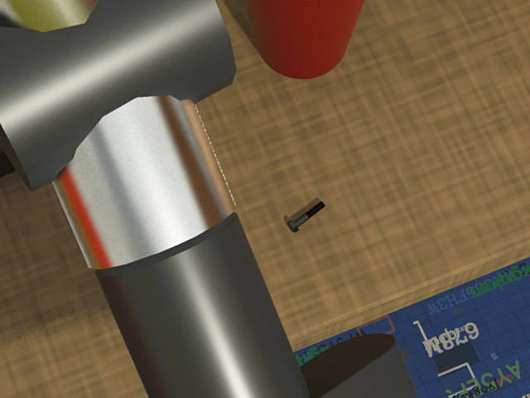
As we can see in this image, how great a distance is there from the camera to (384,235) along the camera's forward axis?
26.93 inches

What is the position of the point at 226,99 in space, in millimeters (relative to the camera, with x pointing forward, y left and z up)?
(713, 21, 55)

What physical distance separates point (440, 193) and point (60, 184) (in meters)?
0.317

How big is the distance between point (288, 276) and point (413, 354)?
0.788 m

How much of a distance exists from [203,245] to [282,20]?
255 millimetres

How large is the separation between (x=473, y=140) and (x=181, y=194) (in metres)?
0.327

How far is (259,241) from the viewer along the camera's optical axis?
2.237 ft

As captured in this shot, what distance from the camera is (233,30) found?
2.394 feet

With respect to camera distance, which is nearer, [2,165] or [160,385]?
[160,385]

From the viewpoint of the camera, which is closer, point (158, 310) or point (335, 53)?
point (158, 310)

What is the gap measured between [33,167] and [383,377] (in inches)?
5.95

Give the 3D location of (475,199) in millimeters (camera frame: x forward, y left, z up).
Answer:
(692, -113, 0)

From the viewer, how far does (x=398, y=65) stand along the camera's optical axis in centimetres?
72.2

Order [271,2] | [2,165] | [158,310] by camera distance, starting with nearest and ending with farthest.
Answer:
[158,310], [271,2], [2,165]

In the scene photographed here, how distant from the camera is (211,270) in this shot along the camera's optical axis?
16.42 inches

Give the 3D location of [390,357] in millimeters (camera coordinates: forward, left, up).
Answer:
(469, -46, -58)

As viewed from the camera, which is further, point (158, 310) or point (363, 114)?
point (363, 114)

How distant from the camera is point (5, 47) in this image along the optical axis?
0.386 m

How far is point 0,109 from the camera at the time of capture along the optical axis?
1.265 feet

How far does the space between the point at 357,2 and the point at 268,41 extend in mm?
62

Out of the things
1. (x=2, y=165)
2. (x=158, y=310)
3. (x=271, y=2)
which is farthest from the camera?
(x=2, y=165)

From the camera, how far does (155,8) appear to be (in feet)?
1.300

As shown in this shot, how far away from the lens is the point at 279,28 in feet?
2.162
